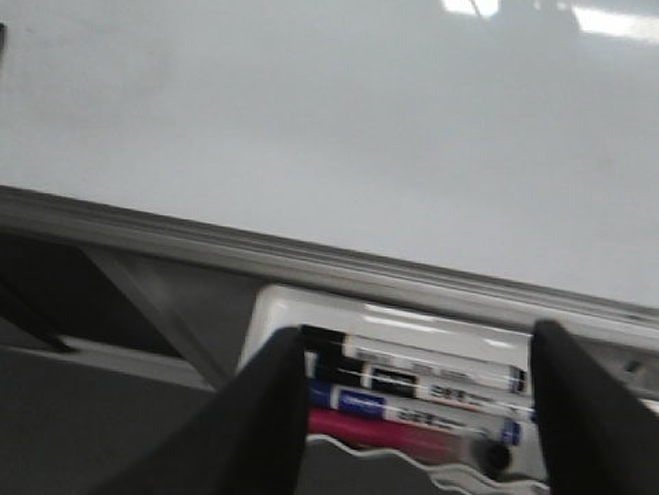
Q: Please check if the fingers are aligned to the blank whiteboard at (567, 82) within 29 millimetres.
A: No
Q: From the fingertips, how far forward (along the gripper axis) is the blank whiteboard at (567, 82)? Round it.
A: 6 inches
